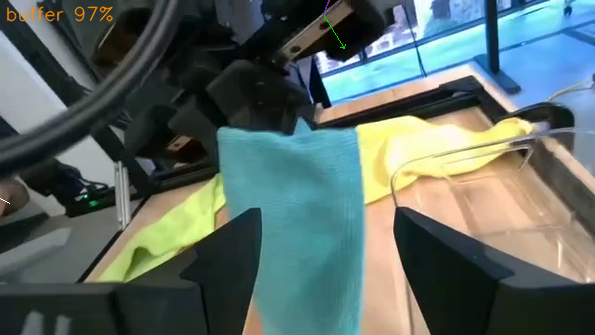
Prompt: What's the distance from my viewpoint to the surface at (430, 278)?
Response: roughly 0.08 m

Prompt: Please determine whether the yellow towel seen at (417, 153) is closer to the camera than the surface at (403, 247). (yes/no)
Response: no

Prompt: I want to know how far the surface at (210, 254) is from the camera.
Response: roughly 0.07 m

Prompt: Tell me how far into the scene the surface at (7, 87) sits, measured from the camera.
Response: roughly 2.44 m

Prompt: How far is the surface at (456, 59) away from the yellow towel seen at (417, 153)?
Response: roughly 2.66 m

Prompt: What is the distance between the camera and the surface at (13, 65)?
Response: roughly 2.40 m

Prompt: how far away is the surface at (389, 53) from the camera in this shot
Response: roughly 3.31 m

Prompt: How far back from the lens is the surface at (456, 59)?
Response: roughly 2.64 m

